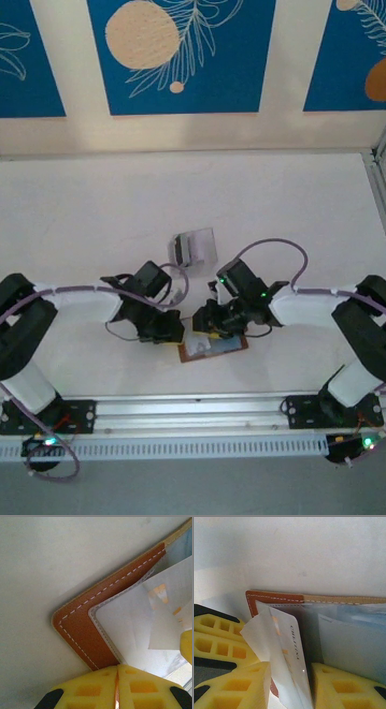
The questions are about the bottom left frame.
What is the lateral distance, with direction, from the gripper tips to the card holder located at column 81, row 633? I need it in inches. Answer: 0.6 in left to line up with the card holder located at column 81, row 633.
